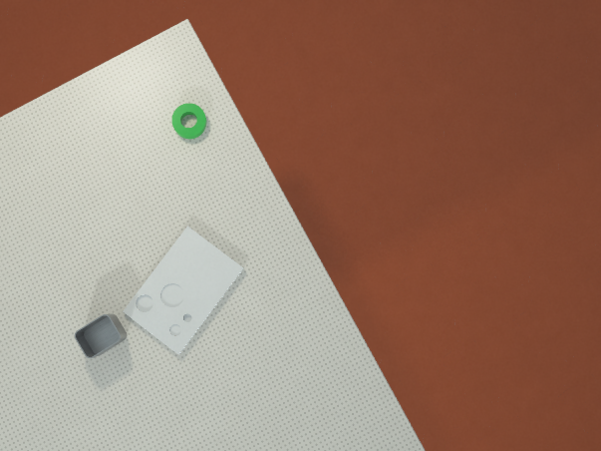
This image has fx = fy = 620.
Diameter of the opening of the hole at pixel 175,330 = 2 cm
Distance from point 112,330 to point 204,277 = 20 cm
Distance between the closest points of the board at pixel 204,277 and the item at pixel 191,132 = 17 cm
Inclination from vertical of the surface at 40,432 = 90°
